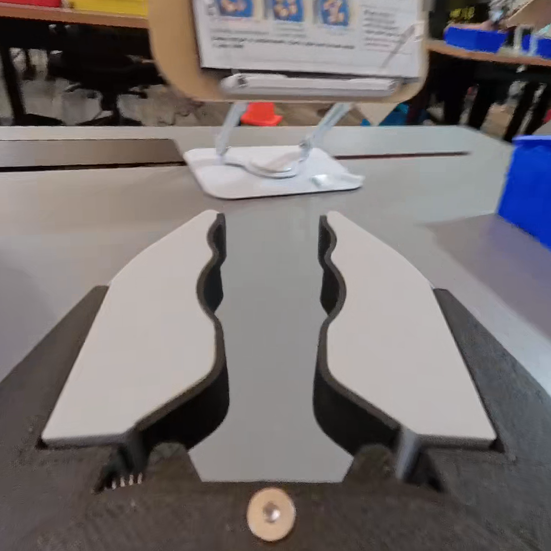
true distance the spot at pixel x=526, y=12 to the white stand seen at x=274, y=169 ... 103.5 inches
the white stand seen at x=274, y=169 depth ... 21.0 inches
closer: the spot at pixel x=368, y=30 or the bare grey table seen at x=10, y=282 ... The bare grey table seen at x=10, y=282
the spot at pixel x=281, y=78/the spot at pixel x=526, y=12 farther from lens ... The spot at pixel x=526, y=12
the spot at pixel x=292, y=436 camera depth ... 9.5 inches
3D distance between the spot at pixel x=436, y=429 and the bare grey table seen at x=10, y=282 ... 13.6 inches
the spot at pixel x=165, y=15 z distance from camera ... 13.9 inches
